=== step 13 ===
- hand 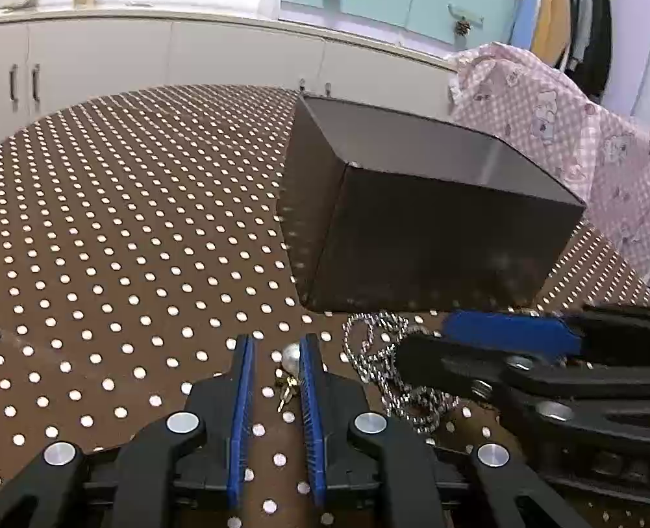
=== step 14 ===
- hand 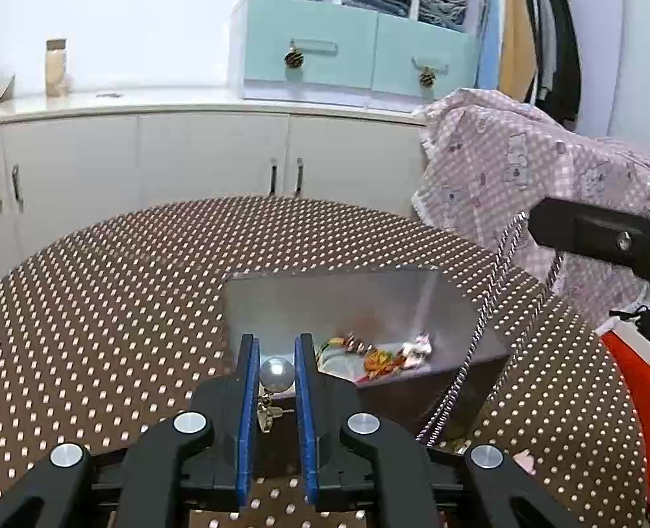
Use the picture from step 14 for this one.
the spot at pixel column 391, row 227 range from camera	49 centimetres
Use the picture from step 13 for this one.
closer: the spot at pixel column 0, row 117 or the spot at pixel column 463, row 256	The spot at pixel column 463, row 256
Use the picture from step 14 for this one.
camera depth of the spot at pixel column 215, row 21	113 centimetres
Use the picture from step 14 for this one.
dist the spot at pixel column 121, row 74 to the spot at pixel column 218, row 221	106 centimetres
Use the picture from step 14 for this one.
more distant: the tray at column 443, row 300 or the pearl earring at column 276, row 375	The tray
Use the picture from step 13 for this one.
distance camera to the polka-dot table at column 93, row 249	16 centimetres
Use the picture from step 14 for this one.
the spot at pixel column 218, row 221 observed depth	44 centimetres
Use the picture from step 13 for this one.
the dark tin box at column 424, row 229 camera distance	16 centimetres
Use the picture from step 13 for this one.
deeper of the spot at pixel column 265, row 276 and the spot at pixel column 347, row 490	The spot at pixel column 265, row 276
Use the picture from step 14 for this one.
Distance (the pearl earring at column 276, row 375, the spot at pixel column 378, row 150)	103 centimetres
